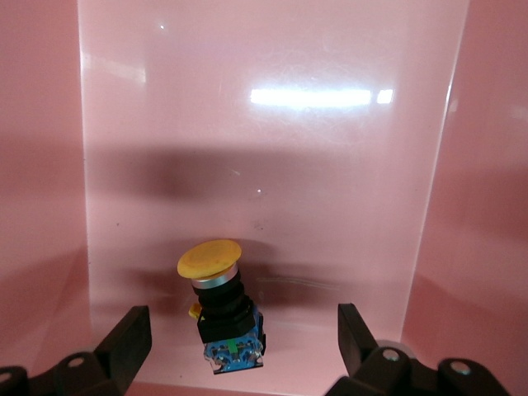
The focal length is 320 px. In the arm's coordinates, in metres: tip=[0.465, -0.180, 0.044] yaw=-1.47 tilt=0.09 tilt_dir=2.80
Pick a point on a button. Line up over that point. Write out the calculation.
Button: at (221, 308)
Going straight down, the gripper lands at: (252, 273)
Offset right in the picture ≈ -0.016 m
Offset up in the picture ≈ -0.010 m
Picture right, in the arm's axes = (cos(yaw), sin(yaw)) = (cos(-1.47), sin(-1.47)) = (0.101, -0.995)
Picture up, in the arm's axes = (-sin(yaw), cos(yaw)) = (0.995, 0.101)
Move = offset right · picture right + offset up · picture up = -0.016 · (0.101, -0.995) + (-0.010) · (0.995, 0.101) = (-0.012, 0.015) m
New position = tip + move = (0.465, -0.180) + (-0.012, 0.015) = (0.453, -0.165) m
Distance to move = √((-0.012)² + 0.015²) = 0.019 m
Lined up before moving (within 0.02 m)? 0.019 < 0.02, so yes
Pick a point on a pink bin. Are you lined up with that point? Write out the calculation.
Pink bin: at (41, 165)
Going straight down, the gripper lands at: (252, 273)
Offset right in the picture ≈ -0.109 m
Offset up in the picture ≈ 0.076 m
Picture right, in the arm's axes = (cos(yaw), sin(yaw)) = (cos(-1.47), sin(-1.47)) = (0.101, -0.995)
Picture up, in the arm's axes = (-sin(yaw), cos(yaw)) = (0.995, 0.101)
Move = offset right · picture right + offset up · picture up = -0.109 · (0.101, -0.995) + 0.076 · (0.995, 0.101) = (0.065, 0.116) m
New position = tip + move = (0.465, -0.180) + (0.065, 0.116) = (0.530, -0.064) m
Distance to move = √(0.065² + 0.116²) = 0.133 m
Lined up (within 0.02 m)? 0.133 ≥ 0.02, so no
